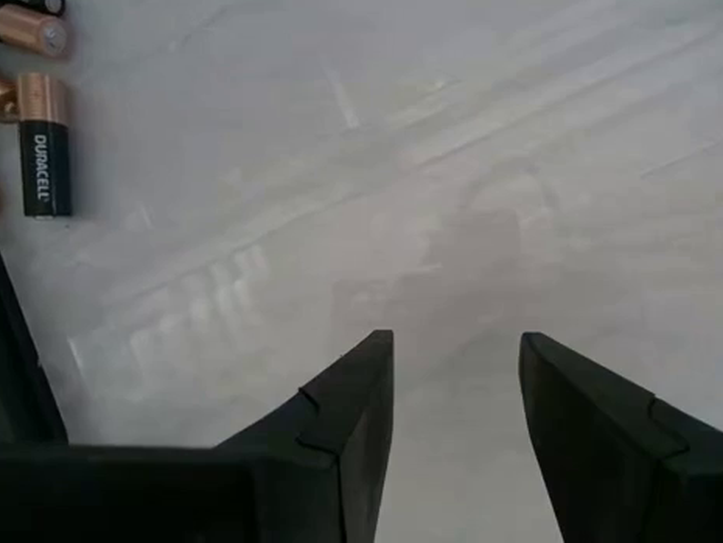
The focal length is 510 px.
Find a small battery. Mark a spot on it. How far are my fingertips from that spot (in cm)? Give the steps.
Where the fingertips would meet: pixel (443, 356), depth: about 11.0 cm
Small battery: pixel (44, 140), depth: about 17.3 cm
Ahead = object depth - fingertip depth = 17.3 - 11.0 = 6.3 cm
Right of the fingertips: about -13.2 cm
Down from the fingertips: about -6.3 cm
Total distance = sqrt(ahead^2 + right^2 + down^2) = sqrt(6.3^2 + (-13.2)^2 + (-6.3)^2) = 15.9 cm
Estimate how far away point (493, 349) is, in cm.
16.5
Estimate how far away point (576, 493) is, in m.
0.077
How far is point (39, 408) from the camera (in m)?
0.180
